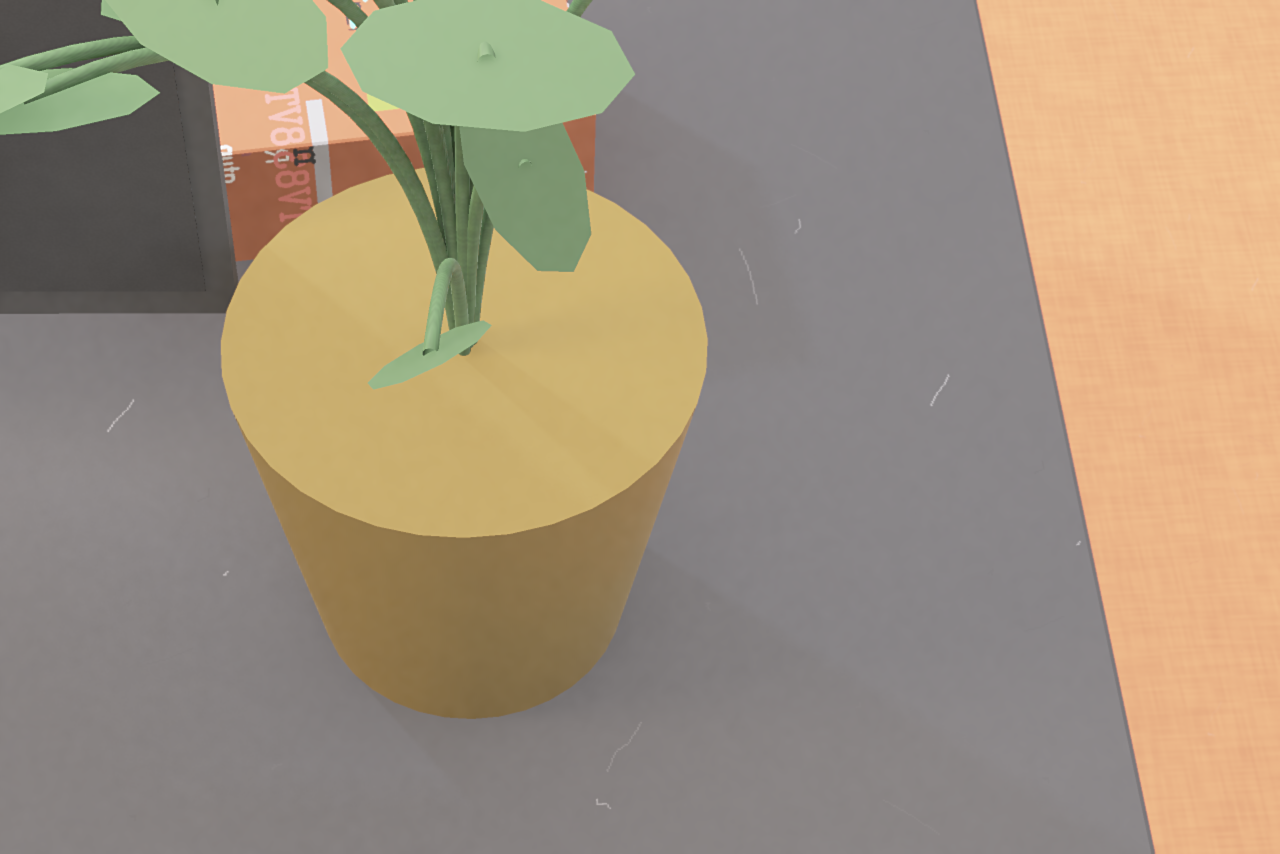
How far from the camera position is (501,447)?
759 mm

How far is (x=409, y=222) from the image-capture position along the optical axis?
811 mm

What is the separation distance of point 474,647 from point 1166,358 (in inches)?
41.65

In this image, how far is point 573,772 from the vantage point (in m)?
0.842

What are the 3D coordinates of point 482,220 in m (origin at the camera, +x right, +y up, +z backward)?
(-0.044, 0.057, -0.743)

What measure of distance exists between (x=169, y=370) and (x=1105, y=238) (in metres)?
1.034

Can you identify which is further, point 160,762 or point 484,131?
point 160,762

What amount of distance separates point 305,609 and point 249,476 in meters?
0.059

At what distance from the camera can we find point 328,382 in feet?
2.532

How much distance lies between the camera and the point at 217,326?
95.0 centimetres

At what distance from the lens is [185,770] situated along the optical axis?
83.8 cm

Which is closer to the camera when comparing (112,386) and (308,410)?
(308,410)

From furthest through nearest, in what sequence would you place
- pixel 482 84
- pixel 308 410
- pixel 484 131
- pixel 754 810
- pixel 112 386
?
pixel 112 386 > pixel 754 810 > pixel 308 410 > pixel 484 131 > pixel 482 84

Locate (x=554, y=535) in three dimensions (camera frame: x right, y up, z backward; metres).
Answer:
(-0.024, -0.030, -0.750)

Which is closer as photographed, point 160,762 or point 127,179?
point 127,179

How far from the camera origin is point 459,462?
2.478ft

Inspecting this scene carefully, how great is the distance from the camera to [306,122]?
0.936 m

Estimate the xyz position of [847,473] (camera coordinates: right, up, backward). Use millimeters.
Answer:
(71, -16, -919)

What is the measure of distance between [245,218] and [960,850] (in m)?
0.339

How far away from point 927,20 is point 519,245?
420 mm

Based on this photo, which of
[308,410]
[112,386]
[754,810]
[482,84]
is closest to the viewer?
[482,84]

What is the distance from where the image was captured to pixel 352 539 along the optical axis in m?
0.756

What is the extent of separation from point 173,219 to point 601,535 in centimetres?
16.1
